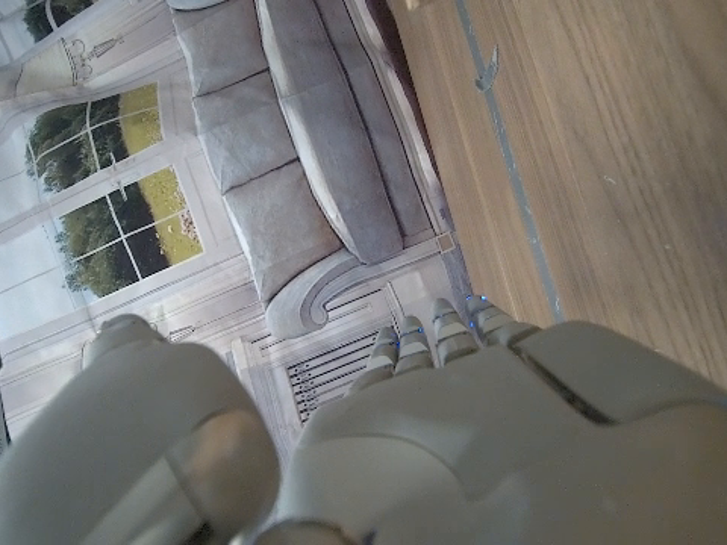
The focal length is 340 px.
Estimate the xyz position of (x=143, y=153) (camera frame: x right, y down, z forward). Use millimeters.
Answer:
(-380, -188, 575)

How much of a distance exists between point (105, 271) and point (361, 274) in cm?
45.2

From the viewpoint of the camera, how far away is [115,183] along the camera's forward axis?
576 mm

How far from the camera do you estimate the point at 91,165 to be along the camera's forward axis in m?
0.582

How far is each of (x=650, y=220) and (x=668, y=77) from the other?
0.054 m

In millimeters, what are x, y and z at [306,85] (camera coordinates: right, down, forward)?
(-97, -291, 577)

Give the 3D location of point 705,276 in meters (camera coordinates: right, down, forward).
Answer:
(0.135, 0.002, 0.137)

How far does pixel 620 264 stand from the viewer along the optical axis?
7.26 inches

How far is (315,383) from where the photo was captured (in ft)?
1.719

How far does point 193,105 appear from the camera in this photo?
0.596 m

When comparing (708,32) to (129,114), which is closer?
(708,32)

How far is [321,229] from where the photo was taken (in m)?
0.565

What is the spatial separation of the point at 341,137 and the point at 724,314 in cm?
51.3

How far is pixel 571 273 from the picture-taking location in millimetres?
236

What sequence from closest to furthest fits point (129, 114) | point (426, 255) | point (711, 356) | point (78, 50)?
point (711, 356) → point (426, 255) → point (129, 114) → point (78, 50)

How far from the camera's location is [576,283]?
232 millimetres

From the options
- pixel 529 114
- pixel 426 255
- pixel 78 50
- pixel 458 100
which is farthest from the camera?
pixel 78 50

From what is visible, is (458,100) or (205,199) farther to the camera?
(205,199)

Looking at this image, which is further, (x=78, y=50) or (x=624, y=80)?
(x=78, y=50)

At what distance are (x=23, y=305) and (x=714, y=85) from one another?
2.823ft

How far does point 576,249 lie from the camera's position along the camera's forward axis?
22.1 cm

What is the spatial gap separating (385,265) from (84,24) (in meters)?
0.737

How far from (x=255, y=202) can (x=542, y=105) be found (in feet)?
1.500
